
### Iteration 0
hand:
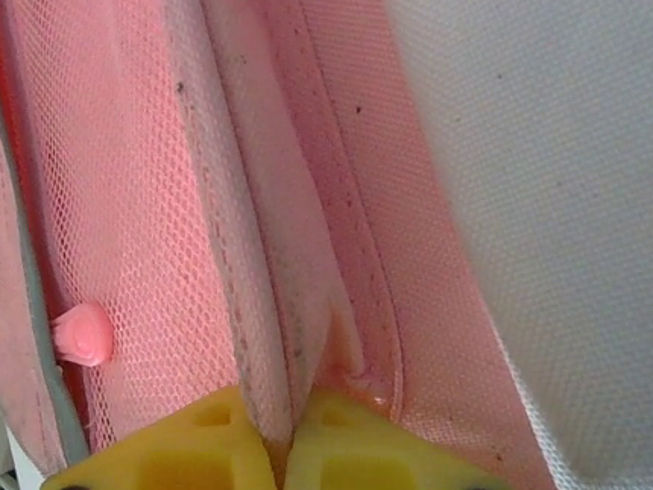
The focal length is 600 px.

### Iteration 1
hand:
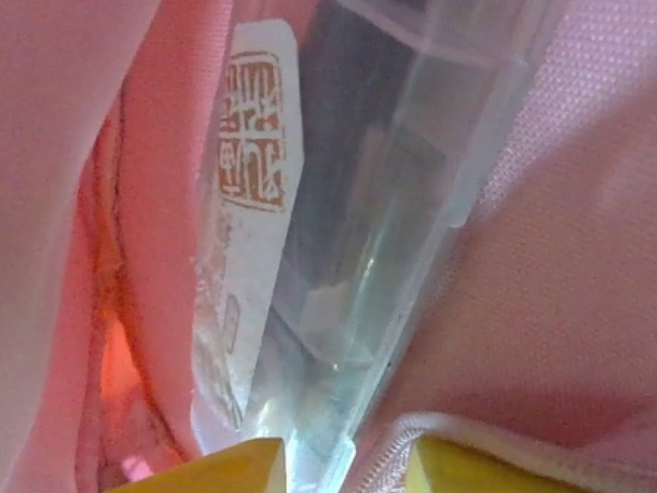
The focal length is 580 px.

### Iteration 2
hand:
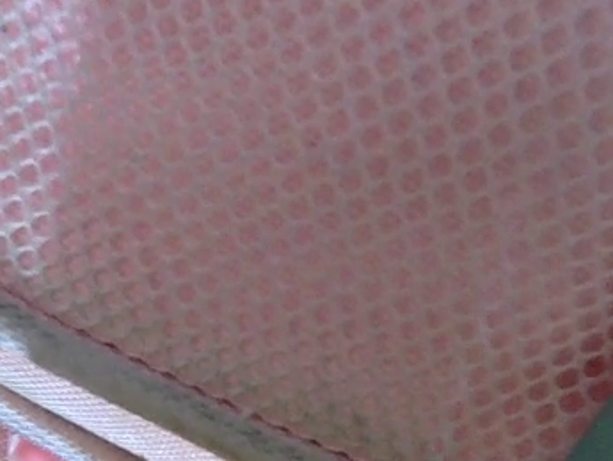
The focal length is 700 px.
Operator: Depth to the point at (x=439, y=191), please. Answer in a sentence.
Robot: The estimated depth of the point at (x=439, y=191) from the camera is 7.5 cm.
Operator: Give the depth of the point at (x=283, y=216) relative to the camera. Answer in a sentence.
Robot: The camera is separated from the point at (x=283, y=216) by 7.6 cm.
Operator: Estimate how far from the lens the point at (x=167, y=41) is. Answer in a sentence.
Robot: The depth of the point at (x=167, y=41) is 7.5 cm.
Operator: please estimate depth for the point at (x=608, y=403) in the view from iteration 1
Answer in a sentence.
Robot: The distance from the camera to the point at (x=608, y=403) in the view from iteration 1 is 7.5 cm.
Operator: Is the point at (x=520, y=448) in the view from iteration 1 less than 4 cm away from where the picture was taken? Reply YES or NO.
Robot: NO.
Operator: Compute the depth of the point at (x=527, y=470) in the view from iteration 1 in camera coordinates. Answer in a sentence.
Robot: Looking through the camera, the point at (x=527, y=470) in the view from iteration 1 is about 7.4 cm away.
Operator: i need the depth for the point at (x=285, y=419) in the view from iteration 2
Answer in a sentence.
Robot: The camera depth at the point at (x=285, y=419) in the view from iteration 2 is 7.7 cm.
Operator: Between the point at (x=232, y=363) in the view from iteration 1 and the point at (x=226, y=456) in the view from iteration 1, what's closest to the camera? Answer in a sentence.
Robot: Of the point at (x=232, y=363) in the view from iteration 1 and the point at (x=226, y=456) in the view from iteration 1, the camera is closer to the point at (x=226, y=456) in the view from iteration 1.
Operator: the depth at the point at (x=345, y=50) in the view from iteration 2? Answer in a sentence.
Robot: The point at (x=345, y=50) in the view from iteration 2 appears at a camera distance of 7.3 cm.
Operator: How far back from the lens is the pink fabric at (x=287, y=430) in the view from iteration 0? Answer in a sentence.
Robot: The distance between the lens and the pink fabric at (x=287, y=430) in the view from iteration 0 is 7.8 cm.
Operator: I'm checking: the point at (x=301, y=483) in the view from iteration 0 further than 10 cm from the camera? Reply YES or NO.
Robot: NO.
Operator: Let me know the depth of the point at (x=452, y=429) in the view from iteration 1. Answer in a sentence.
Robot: The distance between the lens and the point at (x=452, y=429) in the view from iteration 1 is 8.2 cm.
